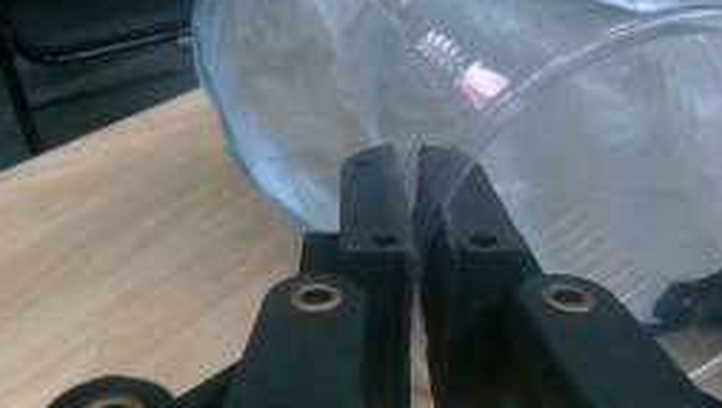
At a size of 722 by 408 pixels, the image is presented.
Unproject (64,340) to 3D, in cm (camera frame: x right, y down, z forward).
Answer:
(-17.4, 8.0, 36.0)

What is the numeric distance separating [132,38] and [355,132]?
887 millimetres

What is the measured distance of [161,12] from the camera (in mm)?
1016

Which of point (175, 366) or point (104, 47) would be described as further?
point (104, 47)

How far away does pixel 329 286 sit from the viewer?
76 mm

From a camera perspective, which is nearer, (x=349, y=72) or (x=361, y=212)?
(x=361, y=212)

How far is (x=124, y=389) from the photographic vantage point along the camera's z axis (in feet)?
0.199

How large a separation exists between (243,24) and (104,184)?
0.899 feet

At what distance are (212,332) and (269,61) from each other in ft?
0.635

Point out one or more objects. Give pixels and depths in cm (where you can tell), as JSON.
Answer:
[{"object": "bag-lined bin", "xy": [315, 9], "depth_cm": 20.7}, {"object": "cup", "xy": [657, 149]}]

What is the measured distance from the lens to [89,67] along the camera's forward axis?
154.2cm

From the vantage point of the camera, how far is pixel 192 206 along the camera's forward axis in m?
0.447

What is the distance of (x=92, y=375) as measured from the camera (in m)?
0.346

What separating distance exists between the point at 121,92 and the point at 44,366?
124.9cm

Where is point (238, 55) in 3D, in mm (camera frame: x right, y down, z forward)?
(-50, -60, 248)

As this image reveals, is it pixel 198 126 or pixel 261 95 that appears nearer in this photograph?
pixel 261 95

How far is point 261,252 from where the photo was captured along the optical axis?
420 millimetres

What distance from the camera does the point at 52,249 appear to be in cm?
41.0
